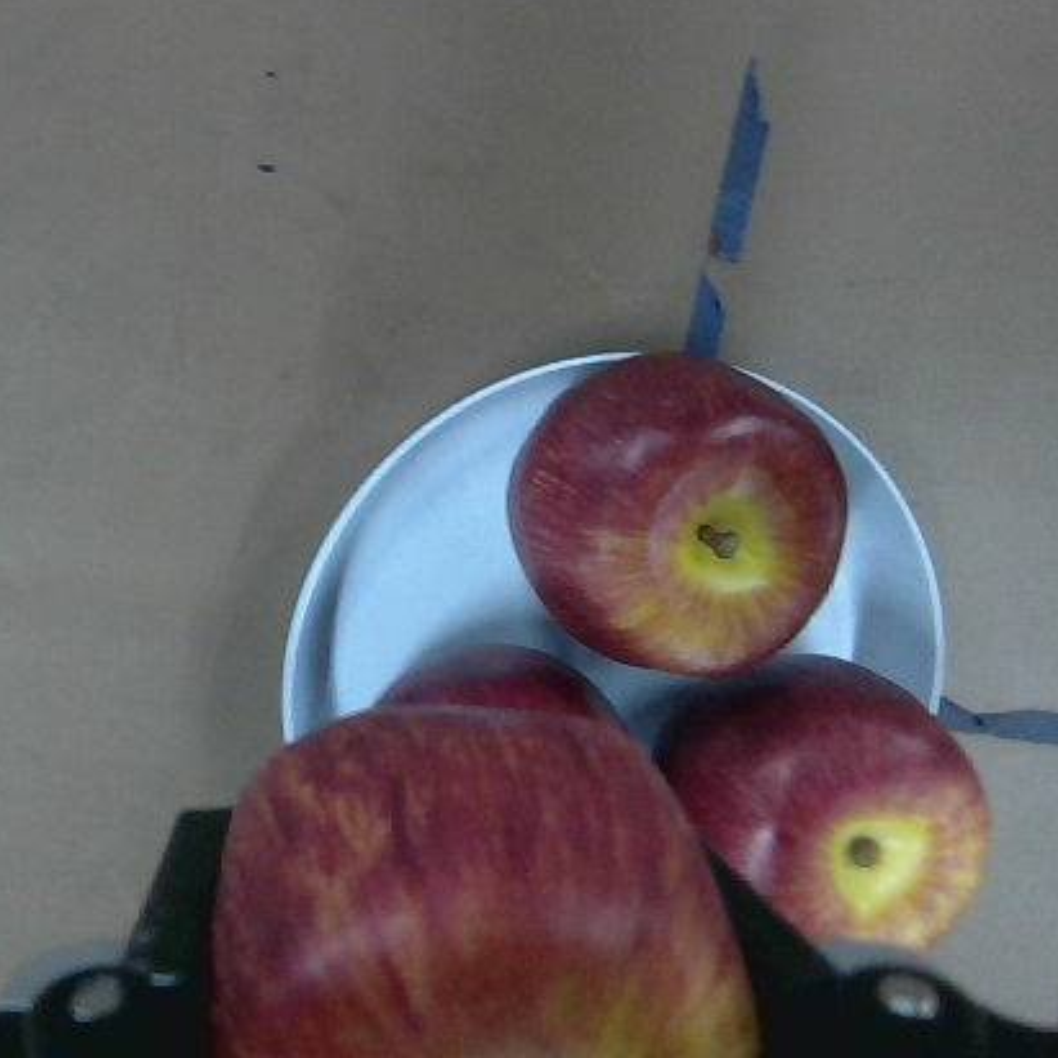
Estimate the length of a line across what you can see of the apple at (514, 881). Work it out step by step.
Actual size ~ 5.1 cm
Opposite edges: (220, 881), (711, 881)
Size in the image = 711 - 220 = 491 px
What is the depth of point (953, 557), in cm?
34.9
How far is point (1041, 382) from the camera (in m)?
0.343
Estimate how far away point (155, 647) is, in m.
0.332
